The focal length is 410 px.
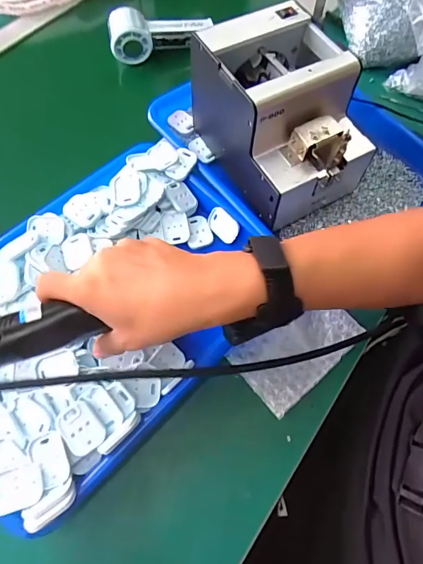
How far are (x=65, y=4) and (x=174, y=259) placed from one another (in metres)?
0.56

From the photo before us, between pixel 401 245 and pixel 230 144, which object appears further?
pixel 230 144

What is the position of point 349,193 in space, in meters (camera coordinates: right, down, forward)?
(0.166, -0.108, 0.486)

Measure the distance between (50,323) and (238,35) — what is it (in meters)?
0.34

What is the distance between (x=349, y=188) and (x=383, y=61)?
0.24 metres

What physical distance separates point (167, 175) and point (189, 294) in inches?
8.54

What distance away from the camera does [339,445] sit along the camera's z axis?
469 millimetres

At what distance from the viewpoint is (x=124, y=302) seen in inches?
12.08

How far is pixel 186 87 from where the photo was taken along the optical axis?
50.8 centimetres

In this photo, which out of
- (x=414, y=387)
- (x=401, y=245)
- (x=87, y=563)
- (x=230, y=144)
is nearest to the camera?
(x=401, y=245)

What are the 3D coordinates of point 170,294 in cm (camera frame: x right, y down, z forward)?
(-2.9, 0.8, 30.0)

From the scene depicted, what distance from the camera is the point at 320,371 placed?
41.5cm

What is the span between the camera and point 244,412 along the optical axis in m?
0.41

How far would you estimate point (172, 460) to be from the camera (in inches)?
16.00

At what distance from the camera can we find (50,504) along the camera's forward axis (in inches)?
13.63

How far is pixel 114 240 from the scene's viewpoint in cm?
43.8

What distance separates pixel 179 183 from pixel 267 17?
0.660 feet

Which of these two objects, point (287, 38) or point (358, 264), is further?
point (287, 38)

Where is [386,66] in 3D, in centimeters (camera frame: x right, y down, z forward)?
(26.0, -32.0, 57.5)

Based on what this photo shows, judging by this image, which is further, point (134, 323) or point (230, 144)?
point (230, 144)

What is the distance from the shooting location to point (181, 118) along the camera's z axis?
20.63 inches

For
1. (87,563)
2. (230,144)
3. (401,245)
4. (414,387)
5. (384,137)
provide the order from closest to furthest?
1. (401,245)
2. (87,563)
3. (414,387)
4. (230,144)
5. (384,137)

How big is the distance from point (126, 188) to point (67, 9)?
0.40 meters
